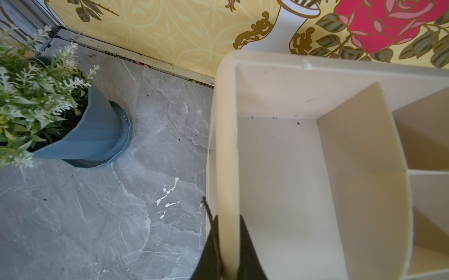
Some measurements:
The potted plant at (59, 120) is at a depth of 19cm.
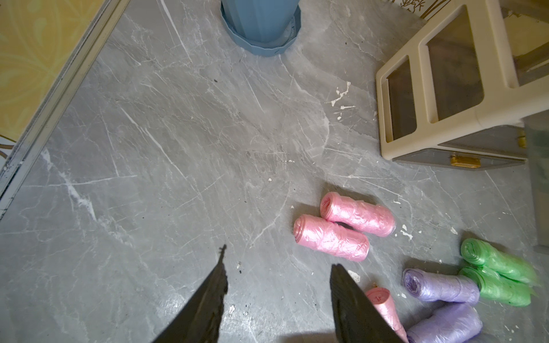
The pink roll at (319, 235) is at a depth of 25cm.
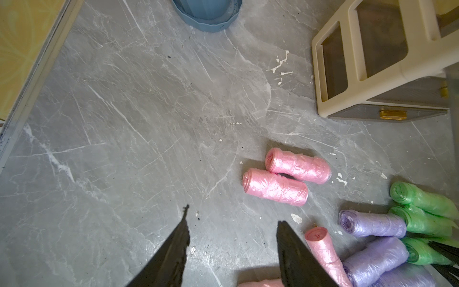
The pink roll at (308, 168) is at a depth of 26cm.
